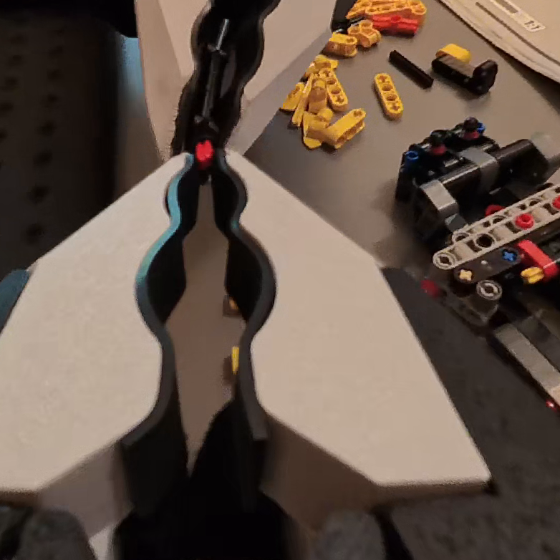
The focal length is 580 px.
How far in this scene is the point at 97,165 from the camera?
0.811 ft

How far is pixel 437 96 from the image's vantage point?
28.6cm

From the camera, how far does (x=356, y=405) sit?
77 mm

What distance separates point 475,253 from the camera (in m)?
0.198

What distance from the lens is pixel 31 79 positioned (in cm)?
27.3

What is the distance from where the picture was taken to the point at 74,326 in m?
0.083

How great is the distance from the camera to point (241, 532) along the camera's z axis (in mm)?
176
